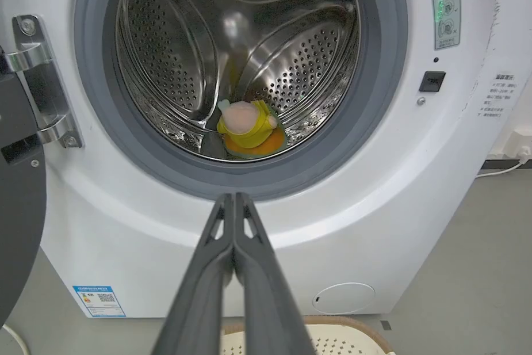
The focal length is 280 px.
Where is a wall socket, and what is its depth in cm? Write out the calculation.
Location: (525, 137)
Endpoints: (515, 157), (531, 129)
Apparent span = √((531 - 515)² + (157 - 129)²) = 32 px
Actual span ≈ 10.3 cm
Distance from the camera = focal length × actual span / apparent span = 280 × 10.3 / 32 = 90.1 cm
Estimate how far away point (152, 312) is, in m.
0.541
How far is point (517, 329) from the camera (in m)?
0.546
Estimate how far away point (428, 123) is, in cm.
32.5
